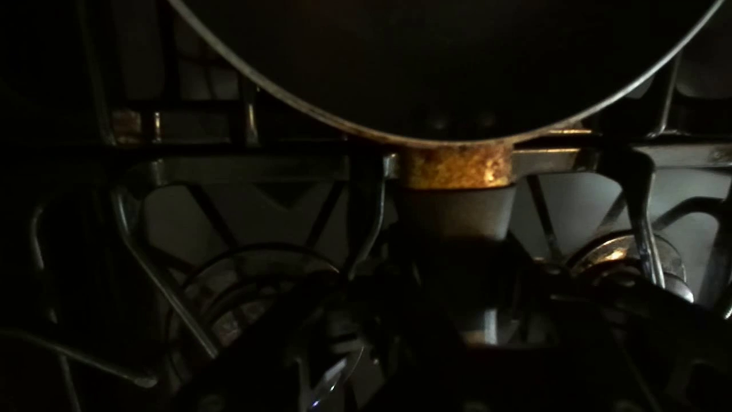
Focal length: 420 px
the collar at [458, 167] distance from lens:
14.5 cm.
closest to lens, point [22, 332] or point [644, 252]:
Point [22, 332].
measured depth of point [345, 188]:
20.6 cm.
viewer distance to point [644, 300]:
11.2 cm.
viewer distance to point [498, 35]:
15.9 cm.
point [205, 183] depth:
19.0 cm.
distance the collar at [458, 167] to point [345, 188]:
7.4 cm.
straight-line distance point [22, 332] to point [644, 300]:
22.2 cm.
